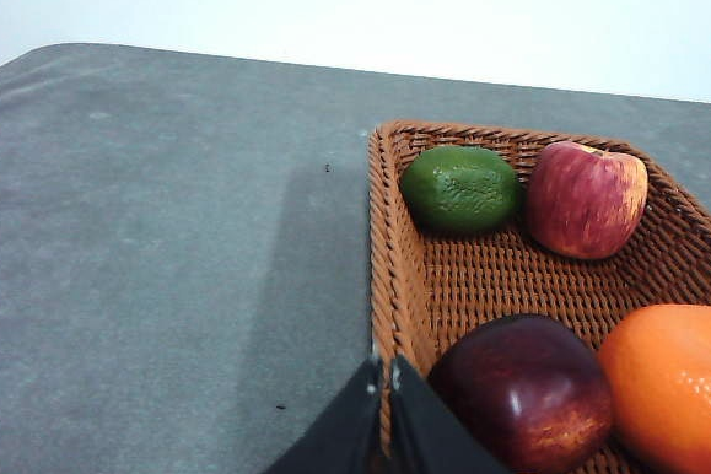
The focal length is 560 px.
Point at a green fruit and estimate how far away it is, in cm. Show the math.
Position in the image: (462, 188)
Endpoints: (461, 146), (461, 235)
Apparent size = 235 - 146 = 89 px
Real size ≈ 5.7 cm
Depth = focal length * real size / apparent size = 560 * 5.7 / 89 = 35.9 cm
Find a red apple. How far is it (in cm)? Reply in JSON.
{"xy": [585, 198], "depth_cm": 32.8}
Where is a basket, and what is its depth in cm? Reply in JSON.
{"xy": [383, 230], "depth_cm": 27.1}
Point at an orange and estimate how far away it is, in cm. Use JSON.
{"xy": [687, 387], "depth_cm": 20.5}
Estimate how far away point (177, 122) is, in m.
0.512
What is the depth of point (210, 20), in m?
0.672
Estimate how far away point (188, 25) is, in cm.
67.4
